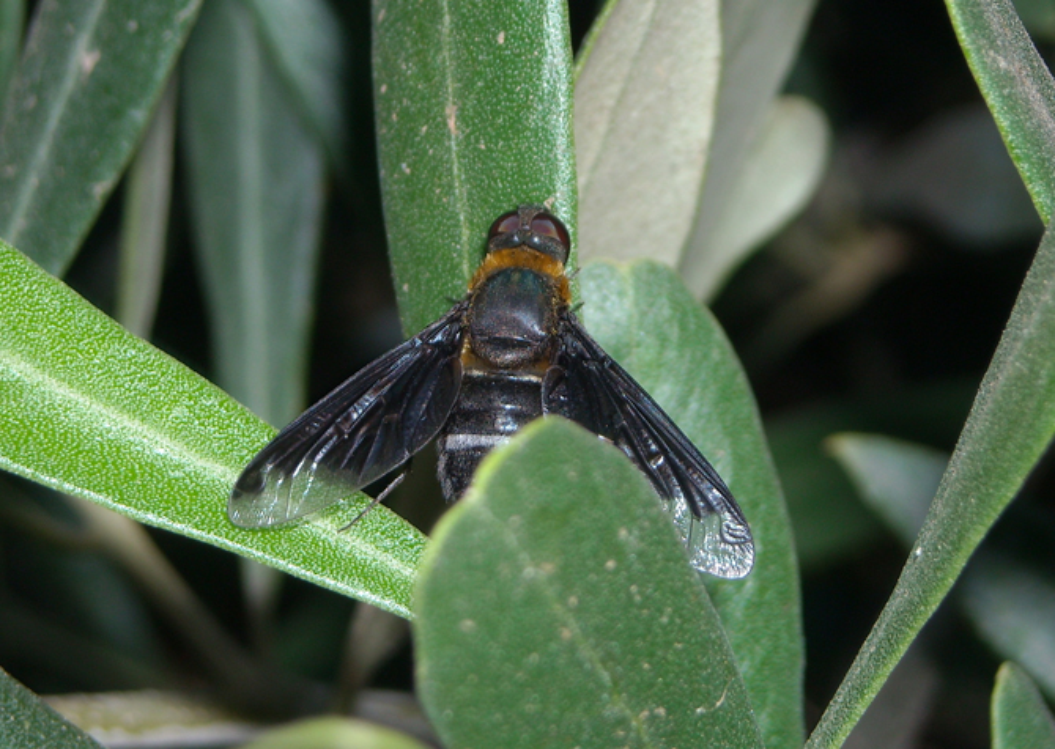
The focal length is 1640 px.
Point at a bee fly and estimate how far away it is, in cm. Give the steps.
Pixel: (488, 405)
Edge pixels: (285, 428), (687, 438)
Span in pixels = sqrt((687 - 285)**2 + (438 - 428)**2) = 402 px
Physical span ~ 1.8 cm
Distance = focal length * physical span / span in pixels = 1640 * 1.8 / 402 = 7.3 cm
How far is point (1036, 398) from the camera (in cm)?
5.0
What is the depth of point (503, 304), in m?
0.076
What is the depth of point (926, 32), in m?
0.102
